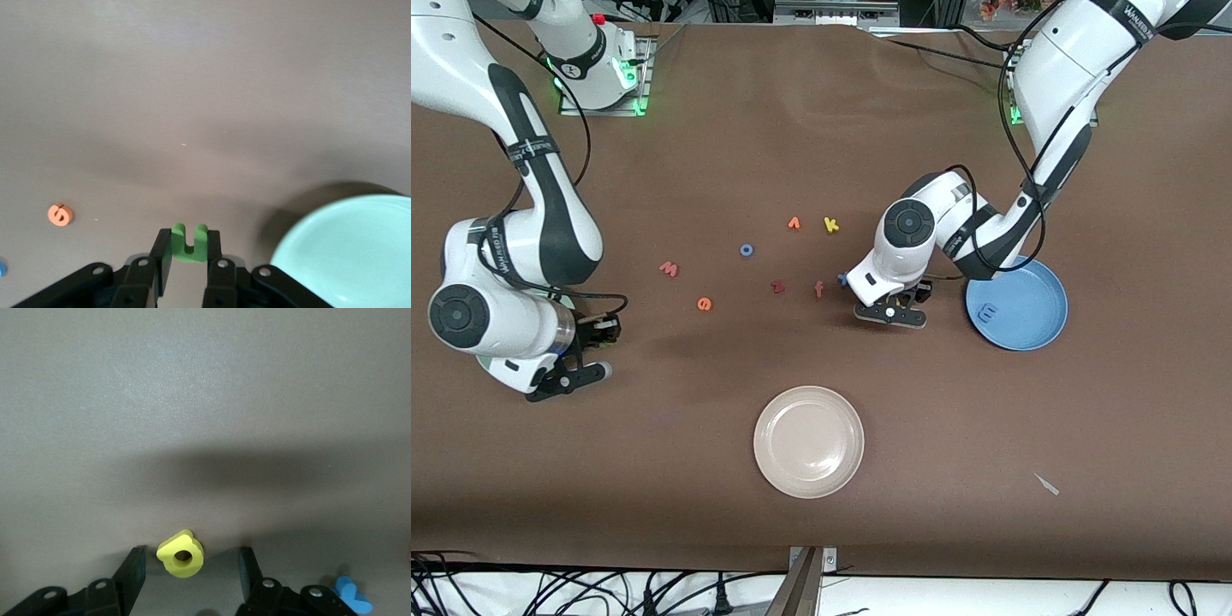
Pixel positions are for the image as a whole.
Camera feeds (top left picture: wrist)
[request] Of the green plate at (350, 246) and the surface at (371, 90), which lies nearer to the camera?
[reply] The surface at (371, 90)
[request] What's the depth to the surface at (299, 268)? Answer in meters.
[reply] 0.272 m
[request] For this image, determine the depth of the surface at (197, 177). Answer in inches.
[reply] 10.2 in
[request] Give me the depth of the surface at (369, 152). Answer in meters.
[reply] 0.234 m
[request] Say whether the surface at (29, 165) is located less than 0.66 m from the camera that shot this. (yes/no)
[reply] Yes
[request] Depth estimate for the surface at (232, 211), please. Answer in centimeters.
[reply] 26.7 cm
